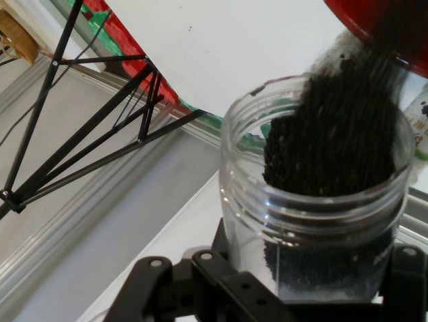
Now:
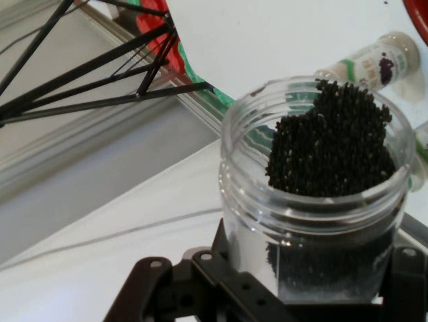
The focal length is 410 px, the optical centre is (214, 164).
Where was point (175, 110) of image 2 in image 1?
[182, 140]
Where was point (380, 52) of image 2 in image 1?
[337, 55]
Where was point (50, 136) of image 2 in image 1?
[73, 199]
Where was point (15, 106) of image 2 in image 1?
[30, 185]
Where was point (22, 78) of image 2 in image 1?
[36, 150]
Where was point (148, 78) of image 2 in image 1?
[146, 121]
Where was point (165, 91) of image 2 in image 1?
[164, 129]
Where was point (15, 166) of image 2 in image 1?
[49, 238]
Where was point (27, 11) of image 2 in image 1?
[25, 85]
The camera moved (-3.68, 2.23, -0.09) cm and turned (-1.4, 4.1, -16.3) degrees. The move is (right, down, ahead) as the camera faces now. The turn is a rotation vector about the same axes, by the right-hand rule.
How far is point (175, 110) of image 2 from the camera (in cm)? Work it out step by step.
Same point in image 1: (182, 140)
Lens distortion: small
Without the rotation = (182, 140) rotated by (1.4, -4.1, 16.3) degrees = (162, 118)
Shift in x = 162 − 175 = -13 px
Pixels from centre = 162 − 214 = -52 px
Depth = (focal length × move right − pixels from centre × move ahead) / shift = (410 × (-3.68) − (-52) × (-0.09)) / (-13) = (-1508.8 − 4.68) / (-13) = -1513.48 / (-13) = 116.4 cm
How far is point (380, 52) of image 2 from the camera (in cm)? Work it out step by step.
Same point in image 1: (337, 55)
Lens distortion: small
Without the rotation = (337, 55) rotated by (1.4, -4.1, 16.3) degrees = (333, 81)
Shift in x = 333 − 380 = -47 px
Pixels from centre = 333 − 214 = 119 px
Depth = (focal length × move right − pixels from centre × move ahead) / shift = (410 × (-3.68) − 119 × (-0.09)) / (-47) = (-1508.8 − (-10.71)) / (-47) = -1498.09 / (-47) = 31.9 cm
